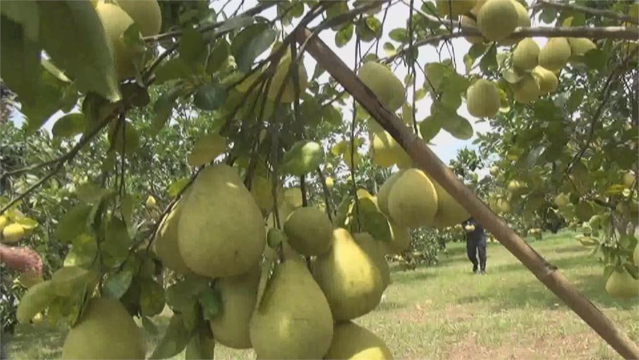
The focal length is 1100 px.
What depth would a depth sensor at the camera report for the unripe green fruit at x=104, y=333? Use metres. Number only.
2.03

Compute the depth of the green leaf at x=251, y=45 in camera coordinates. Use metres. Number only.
2.22

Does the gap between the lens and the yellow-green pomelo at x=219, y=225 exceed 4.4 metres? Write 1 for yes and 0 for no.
0

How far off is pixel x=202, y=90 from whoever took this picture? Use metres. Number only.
2.13

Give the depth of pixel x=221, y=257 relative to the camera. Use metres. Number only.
1.96

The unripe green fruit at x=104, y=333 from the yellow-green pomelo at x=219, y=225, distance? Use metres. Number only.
0.30

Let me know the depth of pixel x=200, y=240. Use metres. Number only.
1.98

